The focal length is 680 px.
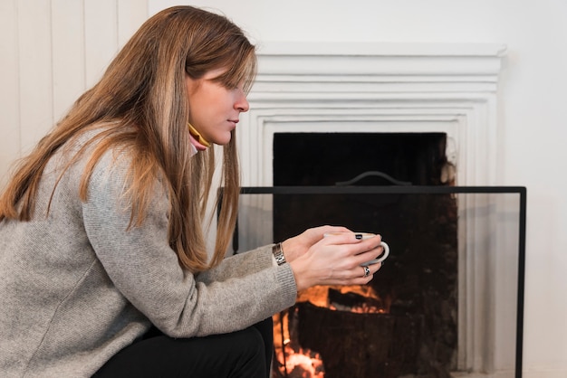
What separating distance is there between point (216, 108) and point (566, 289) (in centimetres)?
135

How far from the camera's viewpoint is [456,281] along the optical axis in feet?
6.20

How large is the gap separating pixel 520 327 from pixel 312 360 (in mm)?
590

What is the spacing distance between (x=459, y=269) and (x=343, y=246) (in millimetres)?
813

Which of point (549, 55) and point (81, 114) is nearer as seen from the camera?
point (81, 114)

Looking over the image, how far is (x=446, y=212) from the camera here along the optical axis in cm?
185

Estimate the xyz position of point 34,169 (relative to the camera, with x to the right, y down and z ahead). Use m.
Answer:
(-0.40, -0.03, 1.08)

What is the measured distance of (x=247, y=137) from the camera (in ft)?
6.35

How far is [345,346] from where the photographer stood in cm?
188

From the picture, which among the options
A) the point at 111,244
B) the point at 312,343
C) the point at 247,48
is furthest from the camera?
the point at 312,343

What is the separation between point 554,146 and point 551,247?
30cm

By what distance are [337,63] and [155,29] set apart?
0.85 metres

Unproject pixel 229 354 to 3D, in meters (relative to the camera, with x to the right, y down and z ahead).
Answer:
(-0.09, 0.28, 1.12)

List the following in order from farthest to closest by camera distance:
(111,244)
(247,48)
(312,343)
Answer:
(312,343) > (247,48) > (111,244)

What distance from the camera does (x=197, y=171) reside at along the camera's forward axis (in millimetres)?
1402

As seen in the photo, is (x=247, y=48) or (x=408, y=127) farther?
(x=408, y=127)

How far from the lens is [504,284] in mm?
1925

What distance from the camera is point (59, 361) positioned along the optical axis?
1062mm

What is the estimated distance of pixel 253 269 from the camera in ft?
4.50

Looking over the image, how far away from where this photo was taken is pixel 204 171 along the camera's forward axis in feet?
4.68

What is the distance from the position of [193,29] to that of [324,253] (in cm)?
44

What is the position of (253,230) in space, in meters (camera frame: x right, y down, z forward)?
(-0.08, 0.11, 1.87)
